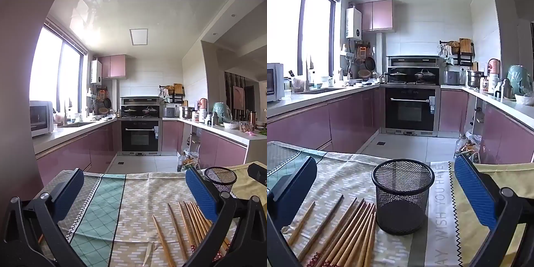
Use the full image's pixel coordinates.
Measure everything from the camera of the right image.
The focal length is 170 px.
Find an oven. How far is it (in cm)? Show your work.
Position in the image: (411, 110)
Opposite edges: (385, 110), (435, 111)
Apparent span = √((435 − 385)² + (111 − 110)²) = 50 px
Real span ≈ 76.1 cm
Depth = focal length × real span / apparent span = 170 × 76.1 / 50 = 258.7 cm
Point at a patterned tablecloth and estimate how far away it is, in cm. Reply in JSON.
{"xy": [345, 173], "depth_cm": 38.7}
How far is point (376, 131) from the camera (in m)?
2.664
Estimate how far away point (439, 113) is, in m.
2.445
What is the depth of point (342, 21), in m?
2.384
